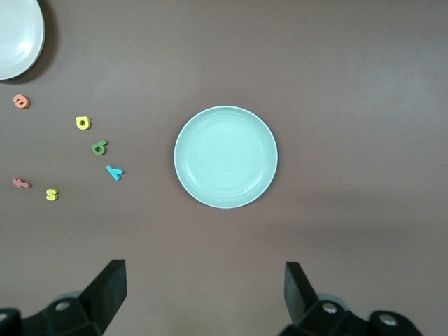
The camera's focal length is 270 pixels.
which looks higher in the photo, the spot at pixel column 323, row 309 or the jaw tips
The jaw tips

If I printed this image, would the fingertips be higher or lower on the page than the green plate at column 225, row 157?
Lower

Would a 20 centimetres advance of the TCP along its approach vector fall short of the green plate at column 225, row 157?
Yes

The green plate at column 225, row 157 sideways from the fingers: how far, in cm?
Right: 1.4 centimetres

